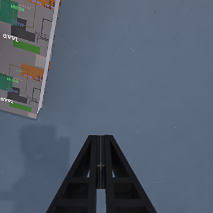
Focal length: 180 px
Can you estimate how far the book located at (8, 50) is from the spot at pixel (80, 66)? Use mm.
78
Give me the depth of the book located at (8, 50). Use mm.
179
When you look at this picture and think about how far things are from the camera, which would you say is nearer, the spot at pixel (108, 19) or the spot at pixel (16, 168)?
spot at pixel (108, 19)
